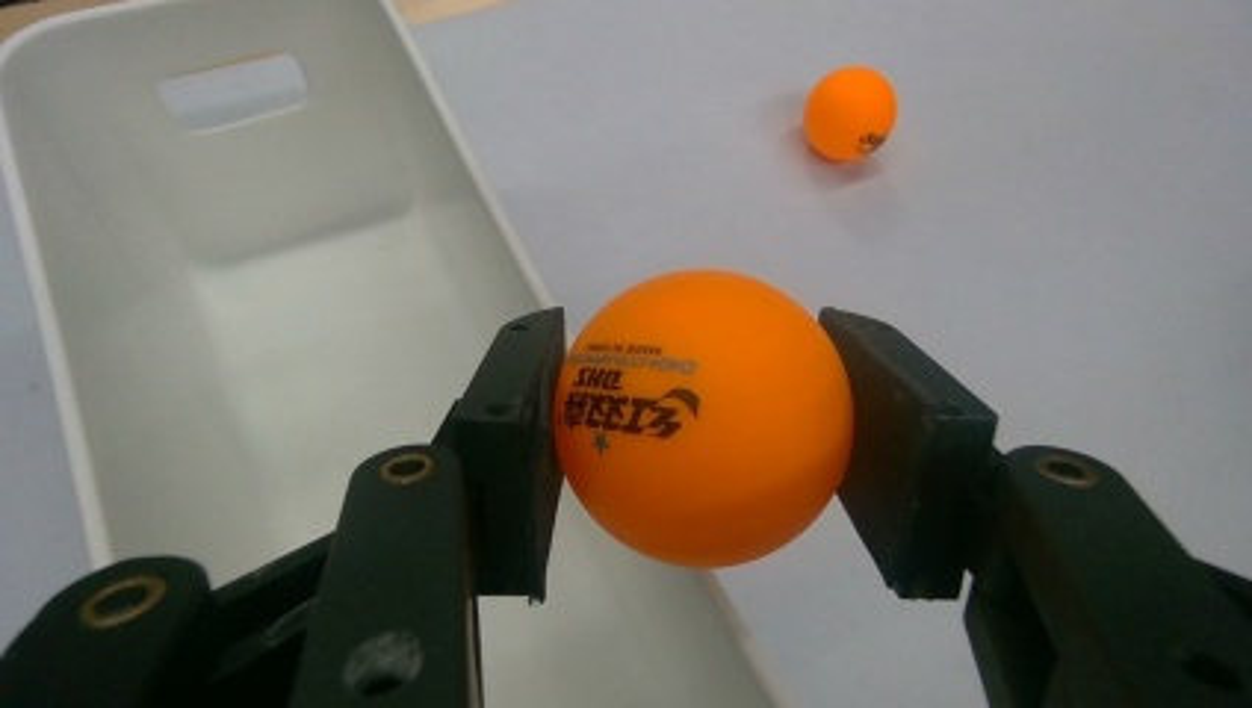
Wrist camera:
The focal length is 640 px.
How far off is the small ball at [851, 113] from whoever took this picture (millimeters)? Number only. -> 276
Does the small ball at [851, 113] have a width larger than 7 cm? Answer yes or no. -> No
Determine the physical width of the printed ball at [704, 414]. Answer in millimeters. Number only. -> 41
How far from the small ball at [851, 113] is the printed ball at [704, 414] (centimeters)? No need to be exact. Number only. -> 24
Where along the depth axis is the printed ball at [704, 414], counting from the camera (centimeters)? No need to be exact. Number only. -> 8
